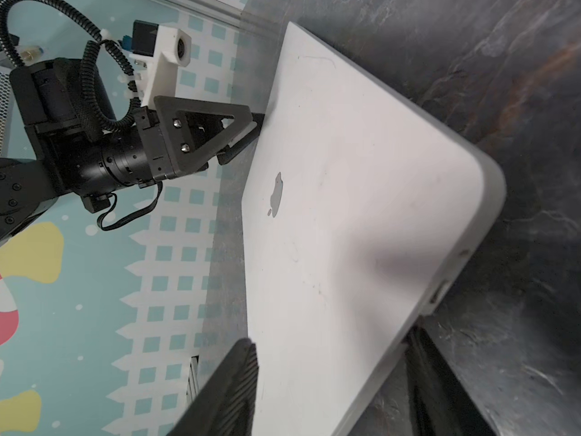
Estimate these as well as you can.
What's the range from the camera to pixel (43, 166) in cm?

around 30.8 centimeters

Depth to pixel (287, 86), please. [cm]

around 29.0 centimeters

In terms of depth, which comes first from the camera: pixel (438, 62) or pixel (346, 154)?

pixel (438, 62)

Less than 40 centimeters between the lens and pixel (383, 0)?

yep

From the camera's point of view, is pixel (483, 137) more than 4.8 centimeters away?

yep

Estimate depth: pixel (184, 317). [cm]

around 71.5 centimeters

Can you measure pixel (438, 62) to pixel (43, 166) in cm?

around 34.7 centimeters

